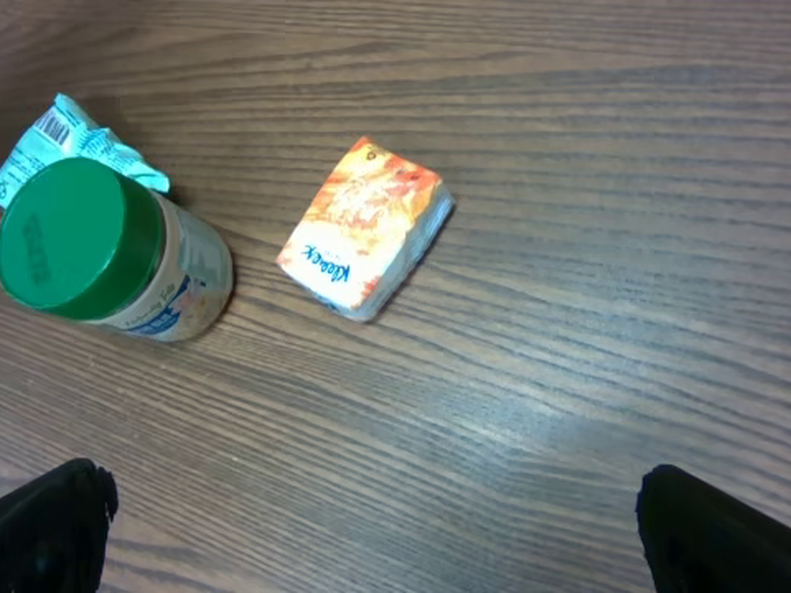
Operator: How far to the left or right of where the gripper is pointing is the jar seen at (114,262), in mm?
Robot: 107 mm to the left
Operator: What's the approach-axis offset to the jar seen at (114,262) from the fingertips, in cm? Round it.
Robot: 12 cm
